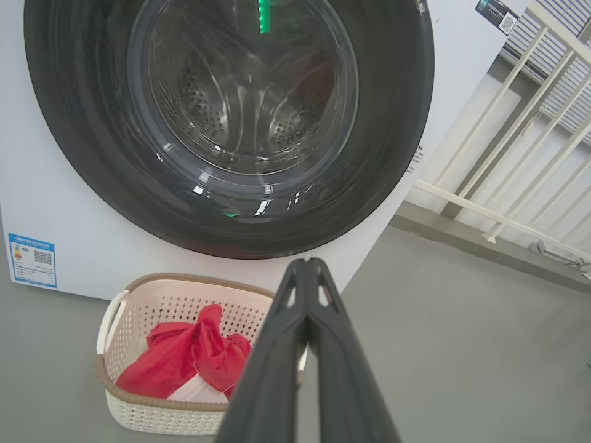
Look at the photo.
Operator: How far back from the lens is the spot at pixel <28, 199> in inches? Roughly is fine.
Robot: About 18 in
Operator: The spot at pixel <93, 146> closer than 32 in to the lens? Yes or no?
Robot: Yes
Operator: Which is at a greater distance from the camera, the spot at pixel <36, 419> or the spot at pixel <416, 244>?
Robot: The spot at pixel <416, 244>
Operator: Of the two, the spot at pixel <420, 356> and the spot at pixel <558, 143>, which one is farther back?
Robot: The spot at pixel <558, 143>
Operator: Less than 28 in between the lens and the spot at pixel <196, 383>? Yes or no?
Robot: Yes
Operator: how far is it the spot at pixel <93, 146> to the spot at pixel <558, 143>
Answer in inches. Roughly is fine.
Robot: About 80 in
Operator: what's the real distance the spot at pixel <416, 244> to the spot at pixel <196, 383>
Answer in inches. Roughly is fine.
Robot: About 45 in
